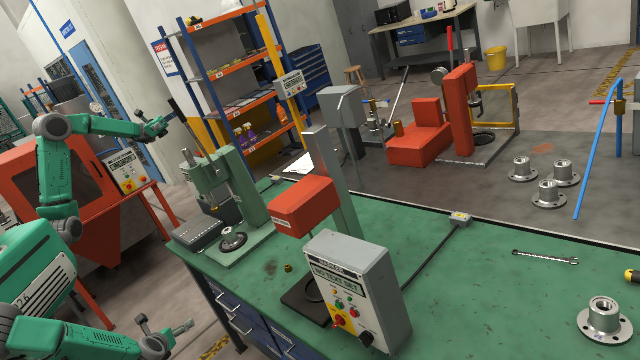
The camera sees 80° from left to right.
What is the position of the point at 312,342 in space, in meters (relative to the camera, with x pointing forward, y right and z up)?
(1.131, -0.022, -0.478)

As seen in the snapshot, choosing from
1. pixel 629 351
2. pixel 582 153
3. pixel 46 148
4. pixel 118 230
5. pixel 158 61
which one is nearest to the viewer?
pixel 629 351

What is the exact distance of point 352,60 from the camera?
7194 mm

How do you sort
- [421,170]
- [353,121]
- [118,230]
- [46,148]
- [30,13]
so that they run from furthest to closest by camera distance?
[30,13] > [118,230] > [353,121] > [421,170] > [46,148]

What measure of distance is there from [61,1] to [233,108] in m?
2.67

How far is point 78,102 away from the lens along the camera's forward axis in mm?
2928

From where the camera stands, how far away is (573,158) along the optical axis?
4.941ft

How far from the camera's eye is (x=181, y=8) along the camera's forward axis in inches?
151.75

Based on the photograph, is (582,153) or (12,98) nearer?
(582,153)

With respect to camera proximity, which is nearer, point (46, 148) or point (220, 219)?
point (46, 148)

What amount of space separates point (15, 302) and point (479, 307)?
1.27 m

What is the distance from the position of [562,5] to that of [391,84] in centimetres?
253.1

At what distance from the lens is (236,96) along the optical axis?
437.6 cm

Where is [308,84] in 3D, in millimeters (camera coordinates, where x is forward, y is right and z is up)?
(6143, -184, 1525)

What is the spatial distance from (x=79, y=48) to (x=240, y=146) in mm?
2813

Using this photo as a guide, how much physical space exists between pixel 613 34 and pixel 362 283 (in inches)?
216.55

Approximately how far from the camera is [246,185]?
5.514ft

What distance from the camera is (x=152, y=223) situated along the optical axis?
152.78 inches

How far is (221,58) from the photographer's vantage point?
13.780 ft

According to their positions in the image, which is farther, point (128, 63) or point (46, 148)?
point (128, 63)

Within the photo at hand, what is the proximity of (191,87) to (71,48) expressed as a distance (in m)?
2.76

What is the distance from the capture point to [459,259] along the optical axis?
1232 millimetres

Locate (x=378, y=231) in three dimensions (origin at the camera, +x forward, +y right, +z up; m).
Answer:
(1.501, 0.228, -0.201)
